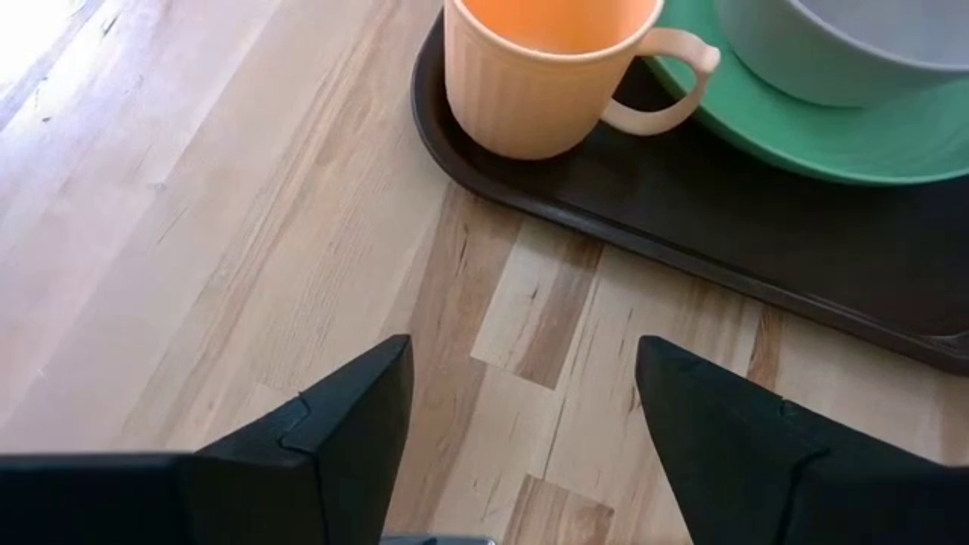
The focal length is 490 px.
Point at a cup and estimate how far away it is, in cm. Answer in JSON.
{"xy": [539, 53], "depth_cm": 17.7}
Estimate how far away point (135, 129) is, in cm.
25.6
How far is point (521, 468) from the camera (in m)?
0.225
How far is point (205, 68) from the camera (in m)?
0.268
